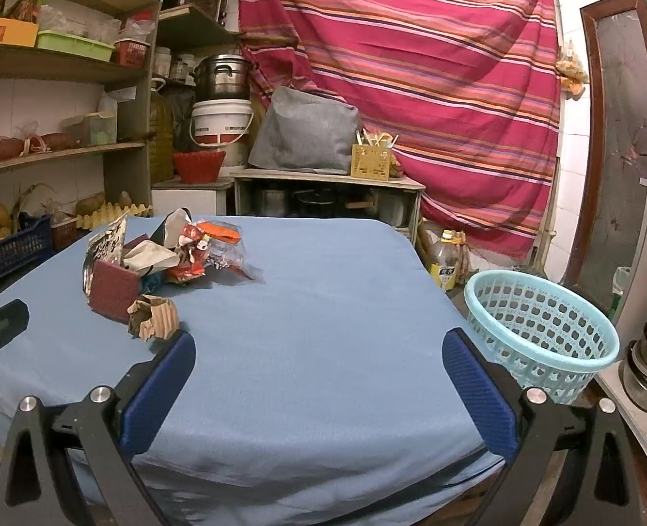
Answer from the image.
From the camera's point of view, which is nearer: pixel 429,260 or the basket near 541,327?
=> The nearer one is the basket near 541,327.
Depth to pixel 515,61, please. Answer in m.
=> It's roughly 1.116 m from the lens.
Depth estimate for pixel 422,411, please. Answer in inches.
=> Roughly 8.3 in.
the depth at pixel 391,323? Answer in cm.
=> The camera is 32.6 cm from pixel 391,323.
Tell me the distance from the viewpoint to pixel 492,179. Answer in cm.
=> It's 140.5 cm away.
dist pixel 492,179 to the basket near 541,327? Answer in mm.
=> My estimate is 1273 mm.
